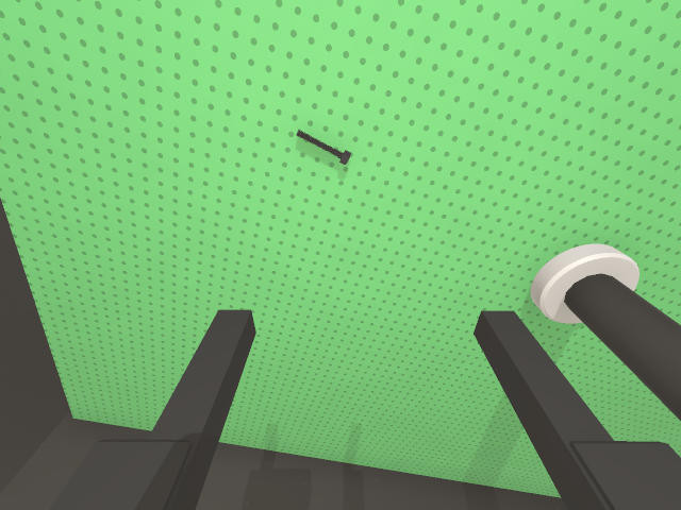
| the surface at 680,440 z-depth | 462 millimetres |
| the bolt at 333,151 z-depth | 222 millimetres |
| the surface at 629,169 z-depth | 233 millimetres |
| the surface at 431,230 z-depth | 265 millimetres |
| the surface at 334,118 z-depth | 216 millimetres |
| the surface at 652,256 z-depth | 277 millimetres |
